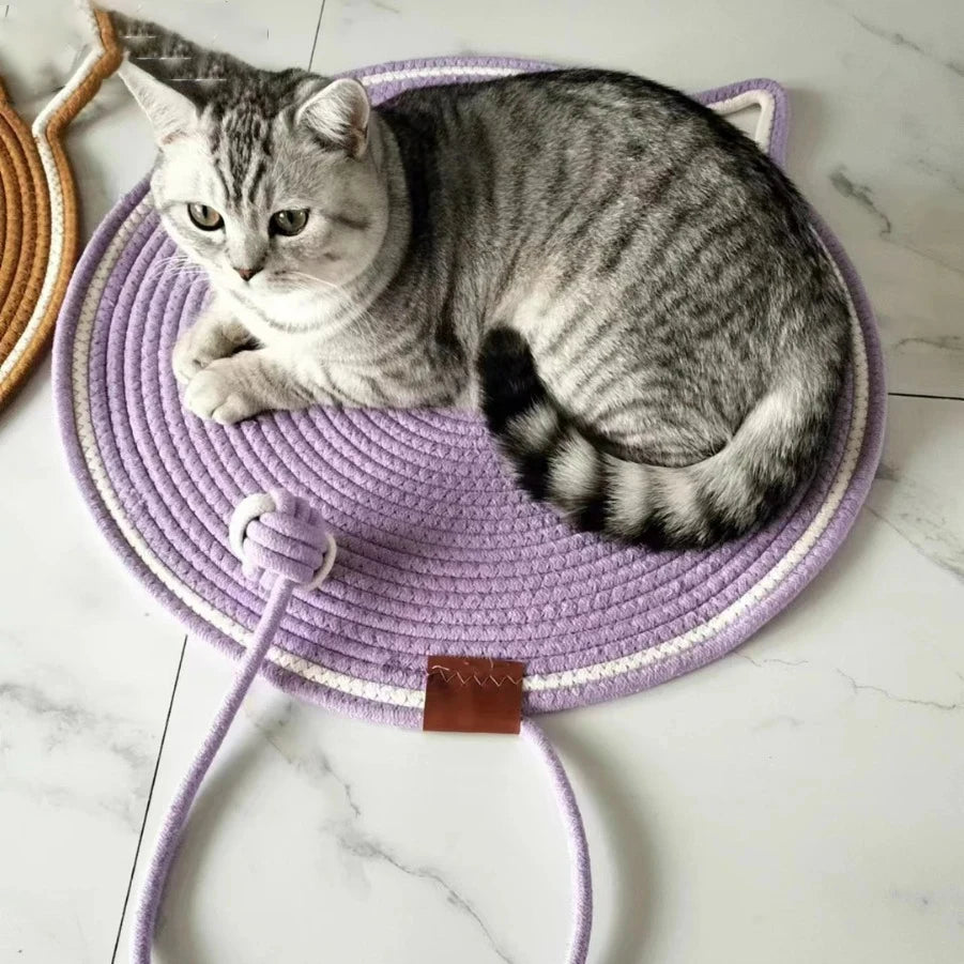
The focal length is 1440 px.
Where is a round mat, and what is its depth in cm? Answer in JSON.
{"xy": [415, 502], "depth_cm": 76.0}
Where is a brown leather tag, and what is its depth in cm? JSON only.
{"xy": [473, 694], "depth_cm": 70.1}
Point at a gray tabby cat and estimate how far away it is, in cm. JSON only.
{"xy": [506, 274], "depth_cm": 73.3}
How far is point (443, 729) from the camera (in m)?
0.697
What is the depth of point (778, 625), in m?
0.728
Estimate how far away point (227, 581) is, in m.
0.728
